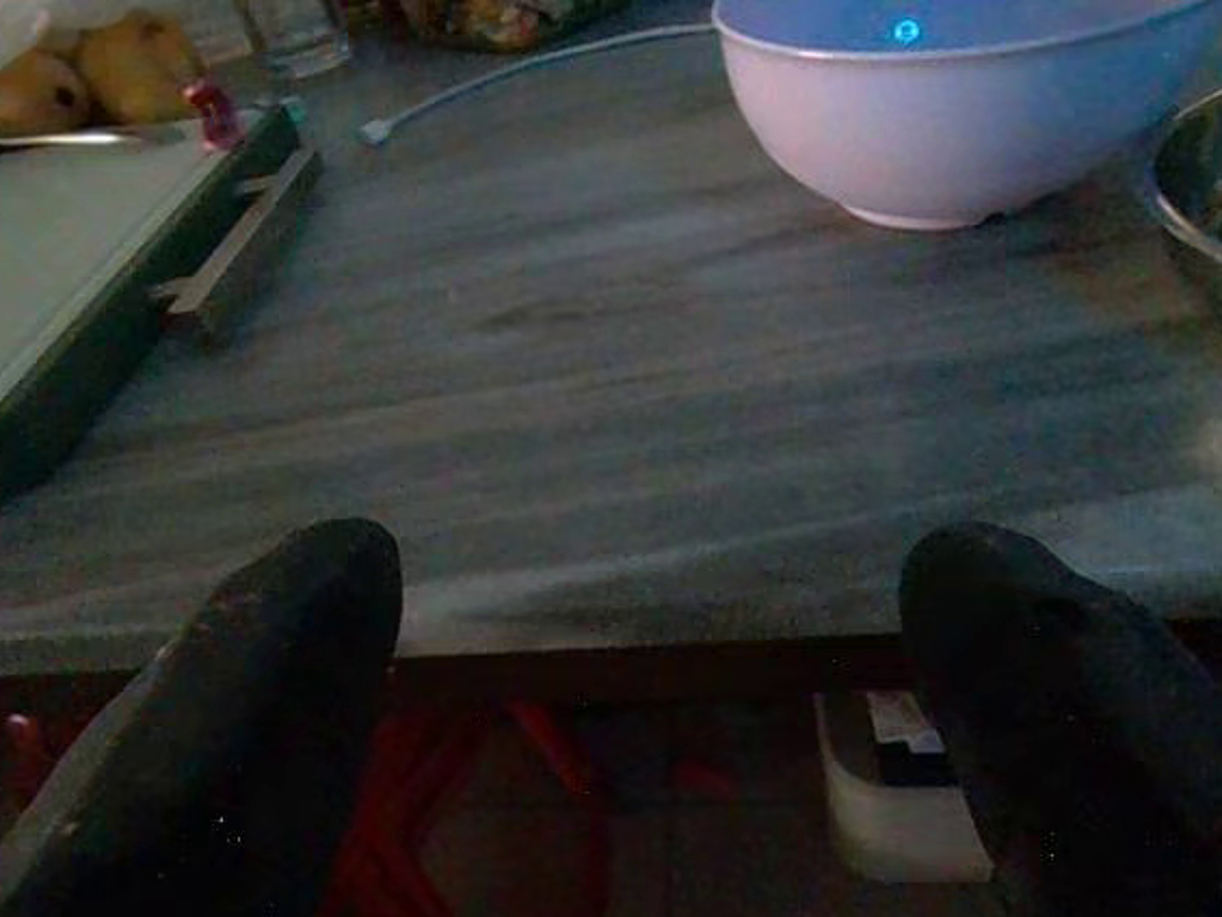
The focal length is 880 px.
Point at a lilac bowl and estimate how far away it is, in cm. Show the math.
Location: (959, 98)
Endpoints: (742, 115), (1160, 115)
Size in the image = 1160 - 742 = 418 px
Actual size ~ 10.3 cm
Depth = focal length * actual size / size in the image = 880 * 10.3 / 418 = 21.7 cm
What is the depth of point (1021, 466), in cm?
18.1
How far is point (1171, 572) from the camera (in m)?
0.159
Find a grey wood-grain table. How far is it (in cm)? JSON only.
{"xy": [613, 414], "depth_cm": 21.8}
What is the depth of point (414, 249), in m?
0.307
